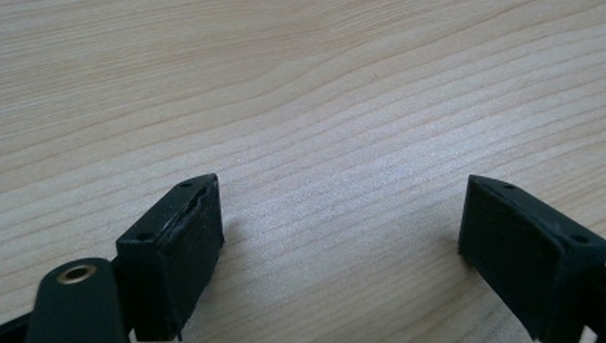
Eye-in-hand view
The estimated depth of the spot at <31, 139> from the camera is 12.6 centimetres.
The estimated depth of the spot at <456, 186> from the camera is 11.3 centimetres.
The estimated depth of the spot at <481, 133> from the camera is 12.4 centimetres.
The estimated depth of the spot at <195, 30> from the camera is 15.6 centimetres.
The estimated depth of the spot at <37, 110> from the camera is 13.3 centimetres.
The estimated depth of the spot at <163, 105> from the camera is 13.3 centimetres.
